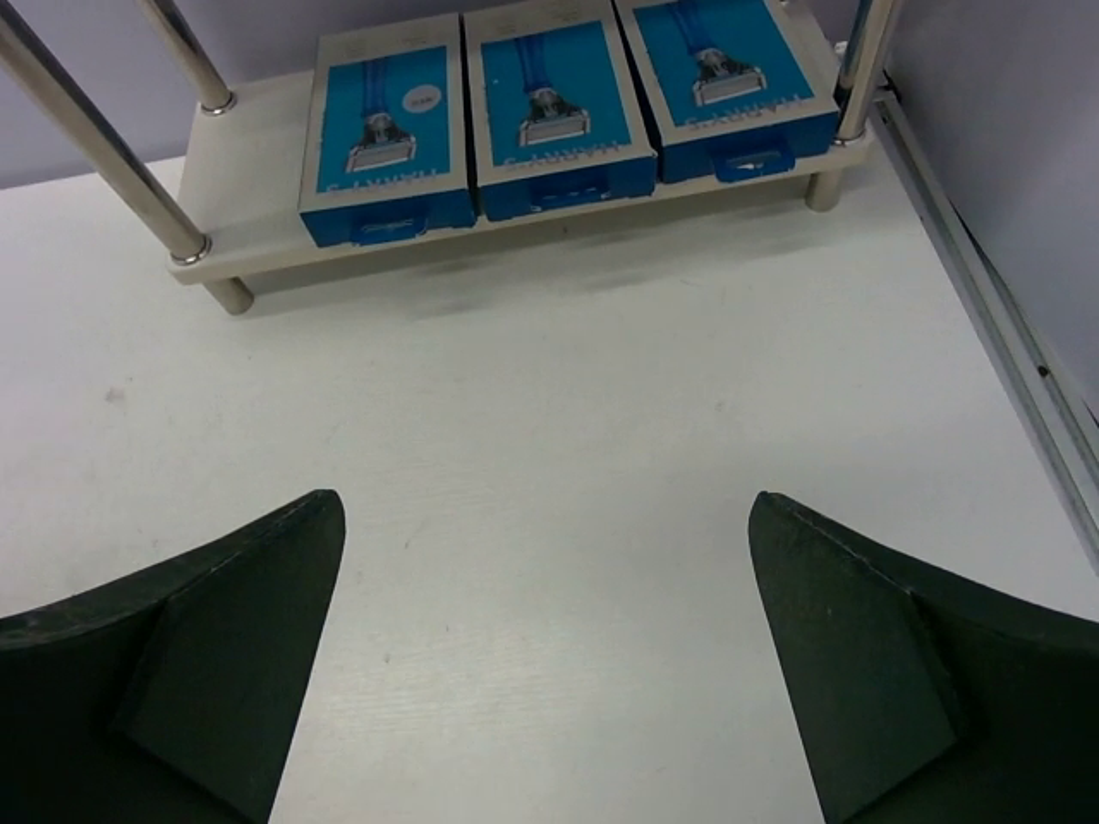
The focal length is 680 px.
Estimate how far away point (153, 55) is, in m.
0.545
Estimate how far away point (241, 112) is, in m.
0.544
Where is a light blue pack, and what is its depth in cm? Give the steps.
Location: (383, 179)
Endpoints: (307, 137), (463, 125)
Apparent size = sqrt((463 - 307)^2 + (137 - 125)^2) = 156 px
Actual size: about 11.0 cm
Depth = focal length * actual size / apparent size = 680 * 11.0 / 156 = 47.9 cm
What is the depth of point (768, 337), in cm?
46.0
